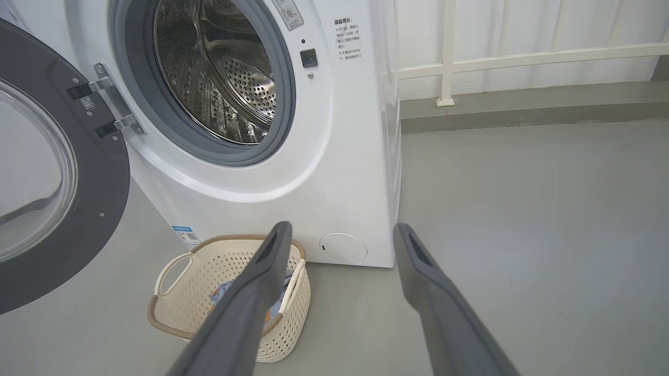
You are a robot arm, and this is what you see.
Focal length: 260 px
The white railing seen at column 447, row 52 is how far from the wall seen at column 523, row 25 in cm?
around 27.4 cm
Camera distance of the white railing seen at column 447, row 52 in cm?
around 97.0 cm
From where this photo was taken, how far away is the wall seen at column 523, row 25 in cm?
around 90.6 cm
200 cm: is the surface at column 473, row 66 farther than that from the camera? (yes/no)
no
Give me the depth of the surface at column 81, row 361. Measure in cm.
around 54.0 cm
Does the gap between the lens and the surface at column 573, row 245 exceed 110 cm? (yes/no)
no
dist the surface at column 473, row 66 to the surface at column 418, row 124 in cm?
around 28.9 cm
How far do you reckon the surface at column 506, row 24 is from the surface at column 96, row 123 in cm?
around 123.5 cm
